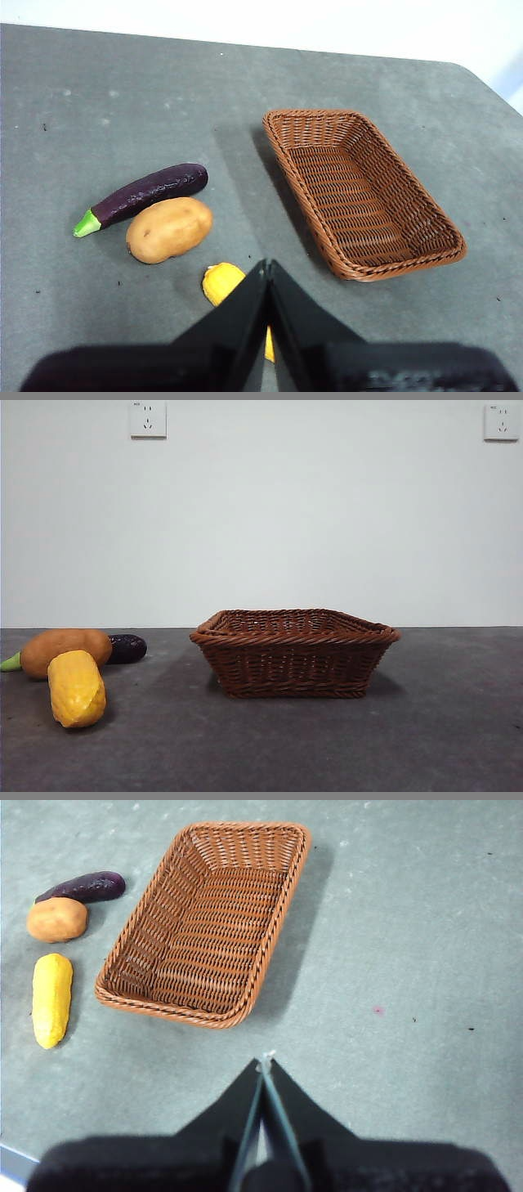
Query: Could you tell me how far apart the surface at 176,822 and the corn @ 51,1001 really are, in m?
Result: My estimate is 0.363 m.
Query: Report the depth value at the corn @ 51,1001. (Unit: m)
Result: About 0.456 m from the camera.
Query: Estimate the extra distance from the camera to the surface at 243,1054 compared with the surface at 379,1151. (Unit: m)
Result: 0.348 m, approximately.
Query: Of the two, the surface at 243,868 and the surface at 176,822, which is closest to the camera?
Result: That's the surface at 243,868.
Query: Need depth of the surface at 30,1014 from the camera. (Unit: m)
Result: I'd estimate 0.496 m.
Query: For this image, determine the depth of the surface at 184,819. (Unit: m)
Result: Around 0.624 m.
